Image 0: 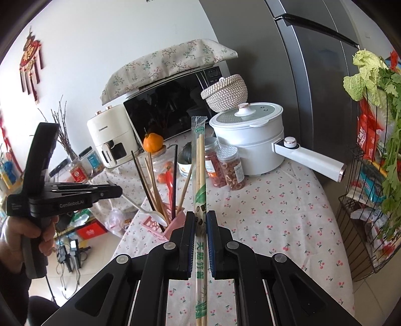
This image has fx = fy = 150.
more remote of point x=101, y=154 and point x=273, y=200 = point x=101, y=154
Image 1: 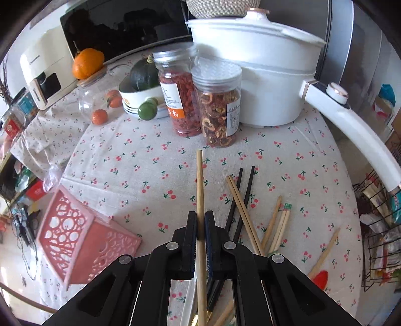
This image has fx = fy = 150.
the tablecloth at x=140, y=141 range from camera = 10.2 inches
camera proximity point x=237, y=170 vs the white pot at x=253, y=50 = the white pot at x=253, y=50
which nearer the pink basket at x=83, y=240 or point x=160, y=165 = the pink basket at x=83, y=240
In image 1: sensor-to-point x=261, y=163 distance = 8.4 inches
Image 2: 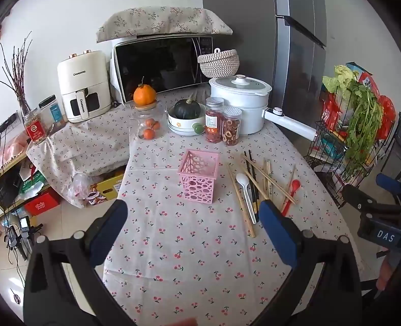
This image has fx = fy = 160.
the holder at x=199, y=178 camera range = 11.9 inches
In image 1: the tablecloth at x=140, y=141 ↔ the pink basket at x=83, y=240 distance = 8.3 inches
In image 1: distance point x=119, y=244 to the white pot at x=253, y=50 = 10.2 inches
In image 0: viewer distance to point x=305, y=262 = 8.2 inches
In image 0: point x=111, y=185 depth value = 8.0 inches
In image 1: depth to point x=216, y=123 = 7.5 inches
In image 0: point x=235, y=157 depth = 15.2 inches
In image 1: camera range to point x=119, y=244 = 5.2 inches
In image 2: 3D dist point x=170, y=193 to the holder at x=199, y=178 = 4.6 inches
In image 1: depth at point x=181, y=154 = 9.2 inches
